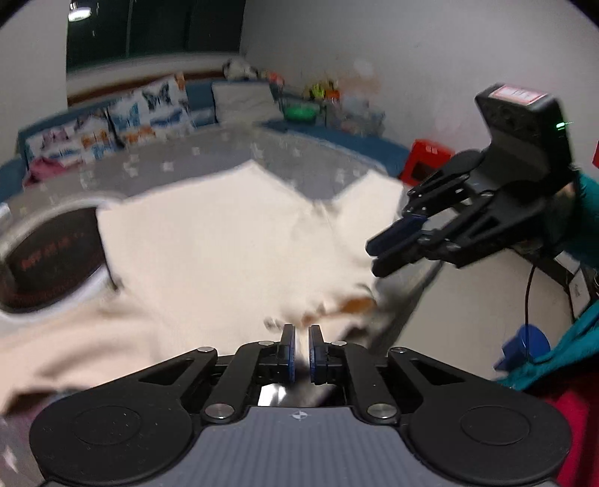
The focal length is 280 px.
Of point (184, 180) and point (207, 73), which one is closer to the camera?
point (184, 180)

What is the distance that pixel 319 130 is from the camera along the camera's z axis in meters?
1.986

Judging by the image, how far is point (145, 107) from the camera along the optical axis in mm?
1464

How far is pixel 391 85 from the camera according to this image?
6.035 ft

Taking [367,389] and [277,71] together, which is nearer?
[367,389]

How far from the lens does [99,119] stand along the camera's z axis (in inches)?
49.78

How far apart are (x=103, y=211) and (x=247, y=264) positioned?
0.824 feet

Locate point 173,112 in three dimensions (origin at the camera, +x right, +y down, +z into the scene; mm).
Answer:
(-926, -1093, 1642)

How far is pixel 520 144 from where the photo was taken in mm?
154

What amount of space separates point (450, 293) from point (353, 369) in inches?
60.49

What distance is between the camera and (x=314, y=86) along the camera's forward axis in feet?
7.189

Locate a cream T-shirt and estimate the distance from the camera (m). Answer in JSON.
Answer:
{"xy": [232, 239], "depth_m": 0.313}

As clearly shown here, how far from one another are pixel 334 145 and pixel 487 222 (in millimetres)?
1731

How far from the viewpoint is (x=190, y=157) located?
0.523 meters

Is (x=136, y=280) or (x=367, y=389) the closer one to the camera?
(x=367, y=389)

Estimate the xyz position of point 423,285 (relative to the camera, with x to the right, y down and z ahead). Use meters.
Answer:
(0.150, 0.028, 0.318)

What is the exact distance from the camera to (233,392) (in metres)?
0.066

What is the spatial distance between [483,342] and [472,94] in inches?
67.40
